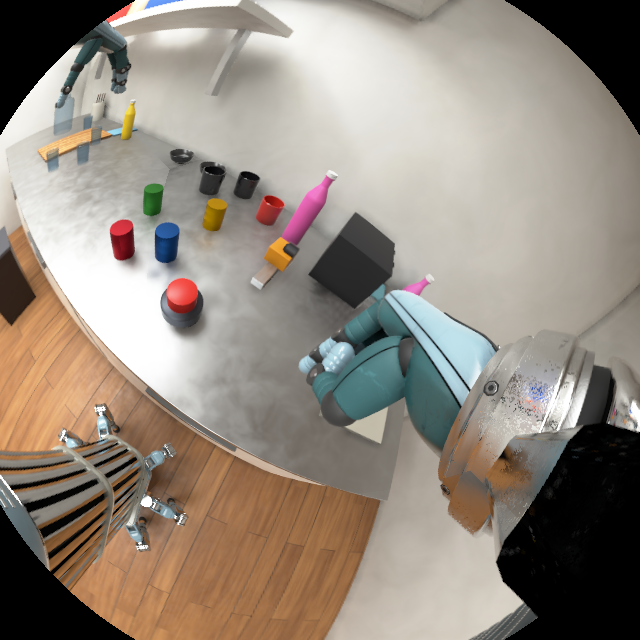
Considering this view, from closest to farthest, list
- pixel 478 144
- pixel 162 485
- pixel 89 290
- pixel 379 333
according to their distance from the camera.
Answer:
pixel 379 333, pixel 89 290, pixel 478 144, pixel 162 485

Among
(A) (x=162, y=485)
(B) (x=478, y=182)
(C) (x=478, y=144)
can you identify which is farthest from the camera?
(A) (x=162, y=485)

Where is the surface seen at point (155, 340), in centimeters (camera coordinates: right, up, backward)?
(-34.5, -4.3, -37.7)

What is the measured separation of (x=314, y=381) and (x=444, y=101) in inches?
36.28

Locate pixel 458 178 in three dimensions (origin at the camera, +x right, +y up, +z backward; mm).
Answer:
(500, 510, -579)

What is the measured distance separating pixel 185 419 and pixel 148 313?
0.294m

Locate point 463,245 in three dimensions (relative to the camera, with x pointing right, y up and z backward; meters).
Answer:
(0.583, 0.303, -0.740)

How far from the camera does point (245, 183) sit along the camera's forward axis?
0.713 m

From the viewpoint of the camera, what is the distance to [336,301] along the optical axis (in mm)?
738

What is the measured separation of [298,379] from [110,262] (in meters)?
0.580

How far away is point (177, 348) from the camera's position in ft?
1.305

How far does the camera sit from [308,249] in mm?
811

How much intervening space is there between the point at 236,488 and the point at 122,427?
735mm

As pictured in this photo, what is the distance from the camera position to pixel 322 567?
0.818m

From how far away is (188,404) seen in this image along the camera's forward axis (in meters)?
0.357

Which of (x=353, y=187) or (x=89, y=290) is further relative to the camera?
(x=353, y=187)

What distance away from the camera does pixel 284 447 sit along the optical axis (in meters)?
0.412

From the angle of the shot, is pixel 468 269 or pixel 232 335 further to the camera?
pixel 468 269

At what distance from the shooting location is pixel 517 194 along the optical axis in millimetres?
504

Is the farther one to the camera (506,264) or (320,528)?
(320,528)

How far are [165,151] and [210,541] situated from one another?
207.6 cm

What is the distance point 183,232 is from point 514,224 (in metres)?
1.186

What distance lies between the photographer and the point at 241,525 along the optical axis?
82.6cm
